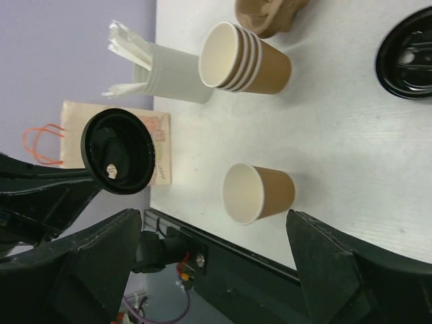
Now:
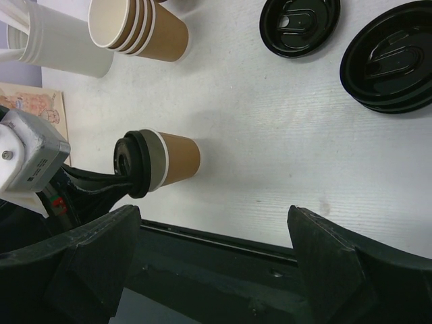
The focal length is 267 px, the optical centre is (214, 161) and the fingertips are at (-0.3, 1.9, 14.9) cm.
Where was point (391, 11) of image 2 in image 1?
out of view
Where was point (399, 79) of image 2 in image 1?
out of view
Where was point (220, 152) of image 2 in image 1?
[317, 189]
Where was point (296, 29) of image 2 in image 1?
[423, 66]
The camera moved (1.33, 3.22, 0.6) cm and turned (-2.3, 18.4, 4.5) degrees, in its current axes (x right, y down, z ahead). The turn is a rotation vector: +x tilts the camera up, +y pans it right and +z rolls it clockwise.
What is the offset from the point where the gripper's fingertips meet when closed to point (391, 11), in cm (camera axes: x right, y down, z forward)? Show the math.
Match in image 1: out of view, so can't triangulate
Estimated depth ≈ 22.8 cm
Right of the camera ≈ 15.3 cm
Down from the camera ≈ -13.0 cm
From the fingertips = (right, down, depth) − fingertips = (15.3, -13.0, 22.8) − (-0.3, 1.9, 14.9) = (15.6, -14.9, 7.9) cm
Between the fingers? no
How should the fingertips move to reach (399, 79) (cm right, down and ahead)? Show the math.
Match in image 1: out of view, so can't triangulate
Estimated depth ≈ 22.0 cm
Right of the camera ≈ 15.5 cm
Down from the camera ≈ -6.9 cm
From the fingertips = (right, down, depth) − fingertips = (15.5, -6.9, 22.0) − (-0.3, 1.9, 14.9) = (15.8, -8.8, 7.1) cm
Between the fingers? no
